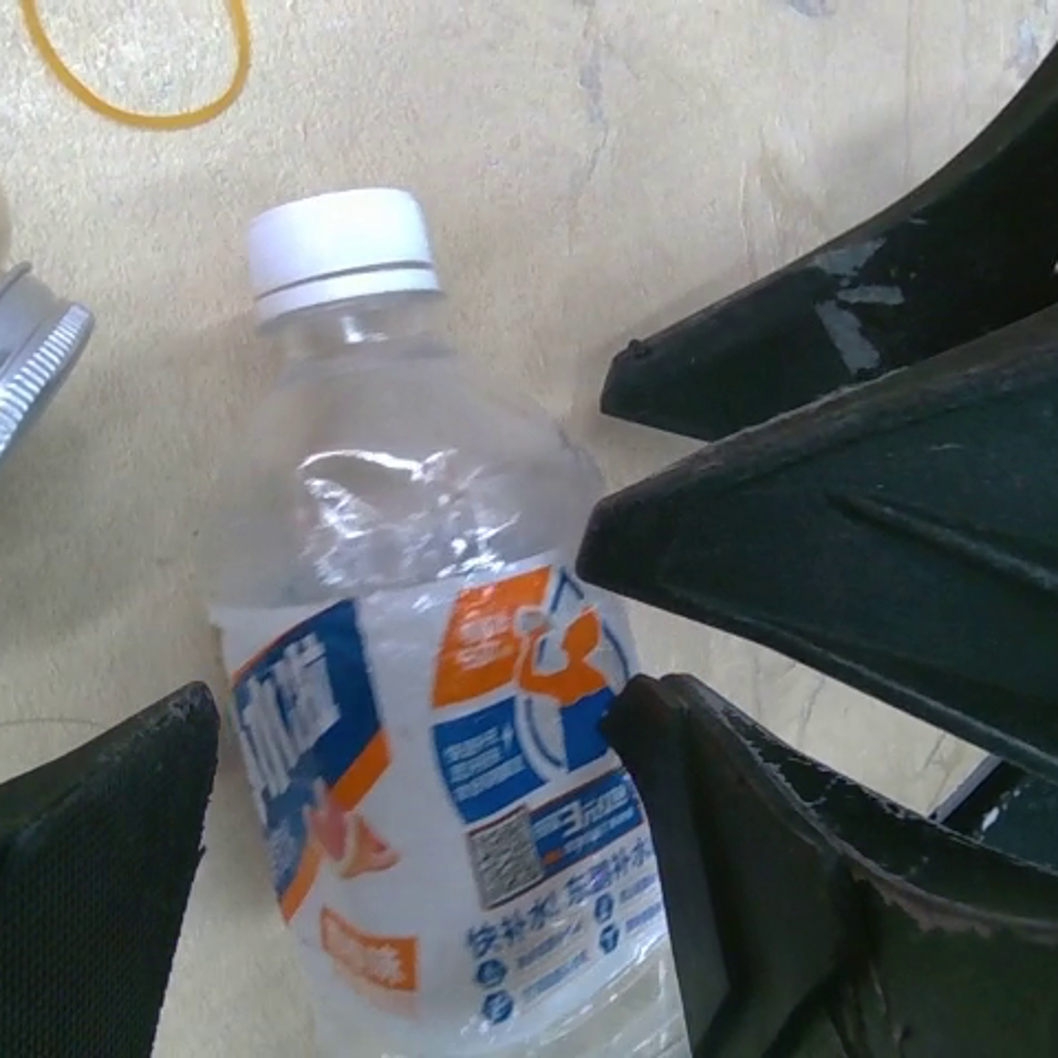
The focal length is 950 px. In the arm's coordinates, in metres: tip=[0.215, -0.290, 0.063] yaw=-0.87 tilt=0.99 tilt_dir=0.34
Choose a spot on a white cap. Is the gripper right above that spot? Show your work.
White cap: at (338, 243)
Where the gripper would land: (442, 692)
Offset right in the picture ≈ -0.018 m
Offset up in the picture ≈ 0.069 m
Picture right, in the arm's axes = (cos(yaw), sin(yaw)) = (cos(-0.87), sin(-0.87)) = (0.645, -0.764)
Picture up, in the arm's axes = (-sin(yaw), cos(yaw)) = (0.764, 0.645)
Move = offset right · picture right + offset up · picture up = -0.018 · (0.645, -0.764) + 0.069 · (0.764, 0.645) = (0.041, 0.058) m
Target = tip + move = (0.215, -0.290) + (0.041, 0.058) = (0.256, -0.232) m
Distance to move = √(0.041² + 0.058²) = 0.071 m
Lined up (within 0.02 m)? 0.071 ≥ 0.02, so no
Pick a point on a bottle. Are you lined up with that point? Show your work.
Bottle: at (428, 655)
Where the gripper would land: (442, 692)
Offset right in the picture ≈ -0.008 m
Offset up in the picture ≈ 0.007 m
Picture right, in the arm's axes = (cos(yaw), sin(yaw)) = (cos(-0.87), sin(-0.87)) = (0.645, -0.764)
Picture up, in the arm's axes = (-sin(yaw), cos(yaw)) = (0.764, 0.645)
Move = offset right · picture right + offset up · picture up = -0.008 · (0.645, -0.764) + 0.007 · (0.764, 0.645) = (0.000, 0.011) m
Target = tip + move = (0.215, -0.290) + (0.000, 0.011) = (0.215, -0.279) m
Distance to move = √(0.000² + 0.011²) = 0.011 m
Lined up (within 0.02 m)? 0.011 < 0.02, so yes
